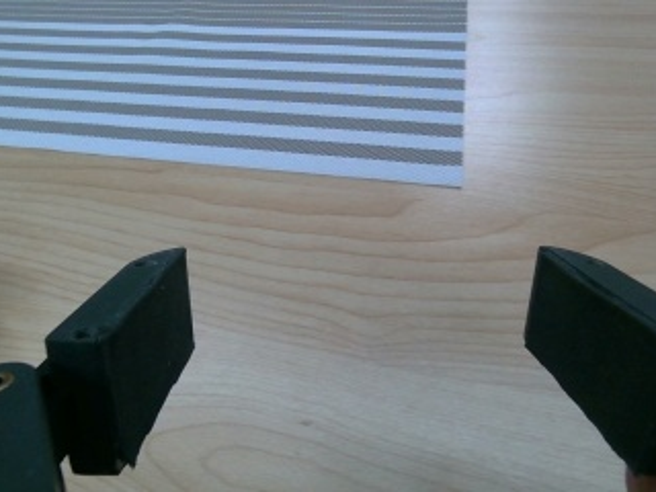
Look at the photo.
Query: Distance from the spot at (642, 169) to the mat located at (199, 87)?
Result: 0.253 metres
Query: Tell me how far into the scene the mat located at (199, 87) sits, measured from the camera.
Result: 0.285 metres
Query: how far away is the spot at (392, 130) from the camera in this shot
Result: 0.245 metres
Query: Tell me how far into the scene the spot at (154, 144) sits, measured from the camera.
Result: 0.252 metres
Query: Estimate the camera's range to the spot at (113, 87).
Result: 0.293 metres
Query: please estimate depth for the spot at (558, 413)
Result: 0.150 metres
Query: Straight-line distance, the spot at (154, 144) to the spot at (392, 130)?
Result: 0.135 metres
